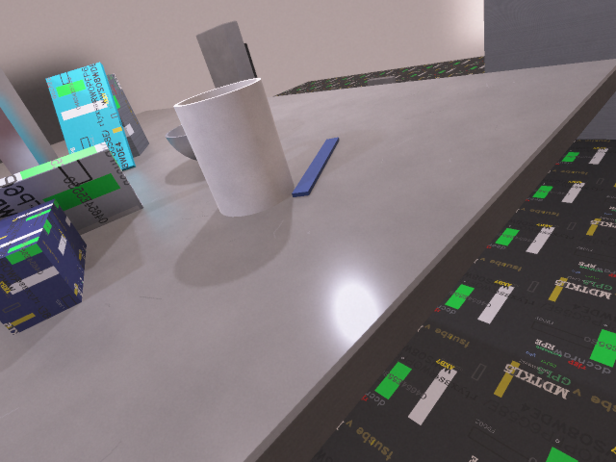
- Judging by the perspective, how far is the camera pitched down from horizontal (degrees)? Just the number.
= 29
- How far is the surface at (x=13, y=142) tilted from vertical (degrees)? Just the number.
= 0
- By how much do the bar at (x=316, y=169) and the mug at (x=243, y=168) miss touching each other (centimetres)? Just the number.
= 0.4
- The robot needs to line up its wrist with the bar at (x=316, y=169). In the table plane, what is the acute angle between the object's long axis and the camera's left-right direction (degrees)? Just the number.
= 75
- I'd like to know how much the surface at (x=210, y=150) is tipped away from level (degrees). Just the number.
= 90
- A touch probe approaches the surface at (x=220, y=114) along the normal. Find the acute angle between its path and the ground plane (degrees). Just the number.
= 0
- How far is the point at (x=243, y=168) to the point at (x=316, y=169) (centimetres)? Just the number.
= 7.9
